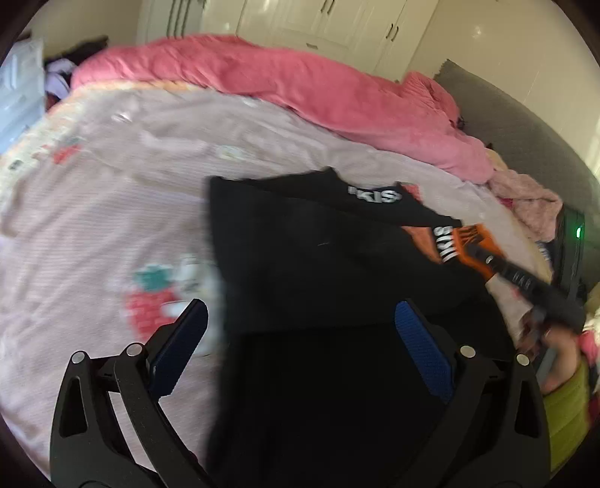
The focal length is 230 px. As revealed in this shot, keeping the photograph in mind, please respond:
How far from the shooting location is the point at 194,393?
118mm

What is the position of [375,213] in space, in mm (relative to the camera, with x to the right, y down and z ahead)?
(99, -33, 290)

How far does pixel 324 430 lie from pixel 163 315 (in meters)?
0.142

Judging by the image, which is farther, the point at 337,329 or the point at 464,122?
the point at 464,122

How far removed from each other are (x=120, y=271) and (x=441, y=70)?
2473mm

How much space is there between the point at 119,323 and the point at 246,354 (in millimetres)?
102

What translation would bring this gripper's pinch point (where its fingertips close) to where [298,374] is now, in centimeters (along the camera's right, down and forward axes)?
(-0.1, 5.9, 0.9)

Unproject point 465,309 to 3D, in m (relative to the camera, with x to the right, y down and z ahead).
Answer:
(0.214, 0.091, 0.232)

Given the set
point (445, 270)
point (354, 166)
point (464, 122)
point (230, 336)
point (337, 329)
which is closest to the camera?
point (230, 336)

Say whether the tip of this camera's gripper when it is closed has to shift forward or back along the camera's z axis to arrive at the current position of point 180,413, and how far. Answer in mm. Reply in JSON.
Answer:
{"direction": "back", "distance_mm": 26}

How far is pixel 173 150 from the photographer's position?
0.248 m

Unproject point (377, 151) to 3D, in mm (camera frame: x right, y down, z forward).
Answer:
(159, -180, 432)

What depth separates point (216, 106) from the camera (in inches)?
13.68

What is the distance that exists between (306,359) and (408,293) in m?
0.124

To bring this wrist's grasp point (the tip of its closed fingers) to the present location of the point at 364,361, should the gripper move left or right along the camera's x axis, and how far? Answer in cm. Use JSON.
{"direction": "right", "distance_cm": 5.2}

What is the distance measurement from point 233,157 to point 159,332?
0.815 ft

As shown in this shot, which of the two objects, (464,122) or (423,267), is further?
(464,122)

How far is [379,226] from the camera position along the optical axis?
0.264m

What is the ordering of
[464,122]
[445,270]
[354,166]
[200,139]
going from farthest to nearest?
1. [464,122]
2. [354,166]
3. [200,139]
4. [445,270]

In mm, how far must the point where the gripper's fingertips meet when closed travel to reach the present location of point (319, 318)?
49

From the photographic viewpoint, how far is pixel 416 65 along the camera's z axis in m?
1.981

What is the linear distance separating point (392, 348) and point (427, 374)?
0.124 m

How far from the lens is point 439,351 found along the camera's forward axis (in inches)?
2.52

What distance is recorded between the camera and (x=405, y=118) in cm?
41.1

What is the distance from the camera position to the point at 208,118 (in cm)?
31.8

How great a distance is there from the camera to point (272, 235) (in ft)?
0.660
